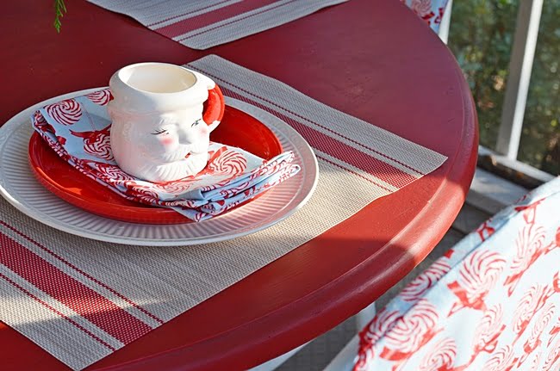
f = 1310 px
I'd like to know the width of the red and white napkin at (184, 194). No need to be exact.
Around 0.11 m across.
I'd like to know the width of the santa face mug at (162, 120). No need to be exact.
0.09 m wide.
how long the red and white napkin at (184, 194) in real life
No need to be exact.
About 0.21 m, I think.
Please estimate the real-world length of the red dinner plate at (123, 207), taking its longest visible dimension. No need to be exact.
Roughly 0.21 m at its longest.
